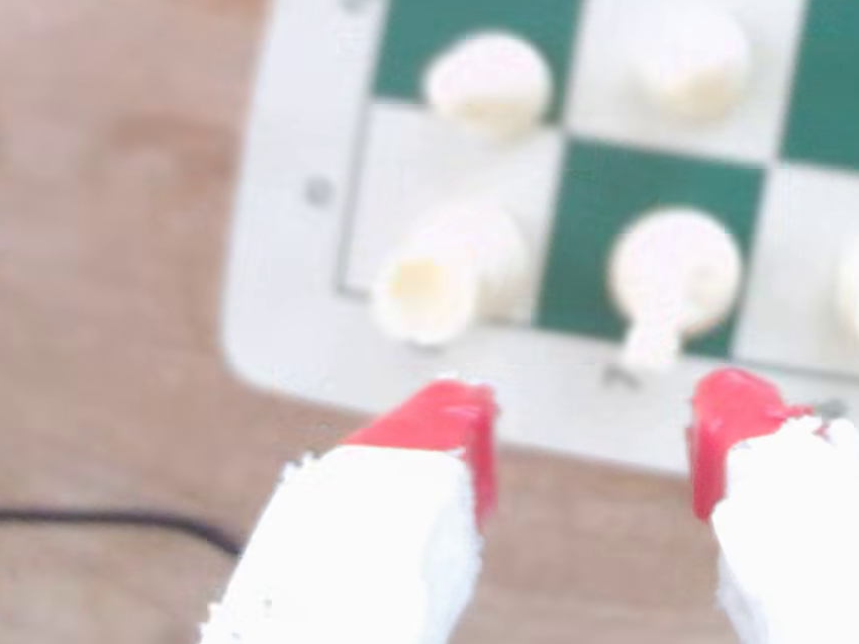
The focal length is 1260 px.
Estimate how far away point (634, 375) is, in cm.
22.3
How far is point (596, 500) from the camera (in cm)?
22.6
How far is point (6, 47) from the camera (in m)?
0.238
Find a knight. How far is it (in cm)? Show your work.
Pixel: (672, 267)
Endpoints: (670, 207), (679, 357)
Size in pixels = sqrt((679 - 670)^2 + (357 - 207)^2) = 150 px
Real size ≈ 2.6 cm
Distance = focal length * real size / size in pixels = 1260 * 2.6 / 150 = 21.8 cm
